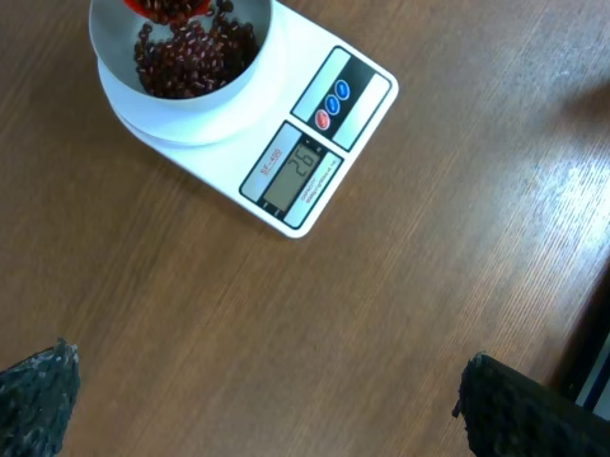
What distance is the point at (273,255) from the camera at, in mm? about 330 mm
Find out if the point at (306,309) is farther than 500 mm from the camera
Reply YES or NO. NO
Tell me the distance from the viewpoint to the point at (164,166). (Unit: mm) about 336 mm
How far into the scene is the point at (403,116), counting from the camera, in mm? about 347 mm
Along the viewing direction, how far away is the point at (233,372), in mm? about 319 mm
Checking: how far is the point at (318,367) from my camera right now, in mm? about 322 mm
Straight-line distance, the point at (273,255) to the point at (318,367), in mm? about 94 mm
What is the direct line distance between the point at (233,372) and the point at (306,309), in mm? about 76 mm
